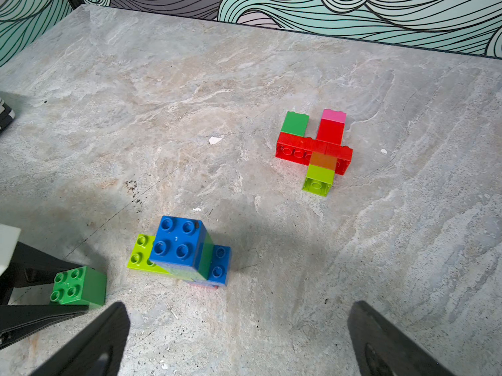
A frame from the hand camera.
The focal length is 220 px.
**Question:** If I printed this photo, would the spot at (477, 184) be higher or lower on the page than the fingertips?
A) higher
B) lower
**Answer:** A)

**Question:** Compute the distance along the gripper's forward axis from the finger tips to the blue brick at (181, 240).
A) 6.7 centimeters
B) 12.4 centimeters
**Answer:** A)

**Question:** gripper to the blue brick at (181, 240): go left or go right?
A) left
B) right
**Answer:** A)

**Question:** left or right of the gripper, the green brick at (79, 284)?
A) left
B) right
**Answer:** A)

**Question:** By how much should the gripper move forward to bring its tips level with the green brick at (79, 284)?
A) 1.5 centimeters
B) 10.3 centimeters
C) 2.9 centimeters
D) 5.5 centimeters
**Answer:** B)

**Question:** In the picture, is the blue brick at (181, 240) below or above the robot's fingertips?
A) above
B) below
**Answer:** A)

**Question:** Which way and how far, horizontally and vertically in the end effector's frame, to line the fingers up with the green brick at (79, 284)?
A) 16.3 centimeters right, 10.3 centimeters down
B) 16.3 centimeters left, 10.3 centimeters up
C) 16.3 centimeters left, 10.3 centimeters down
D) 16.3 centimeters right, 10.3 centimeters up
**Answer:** C)

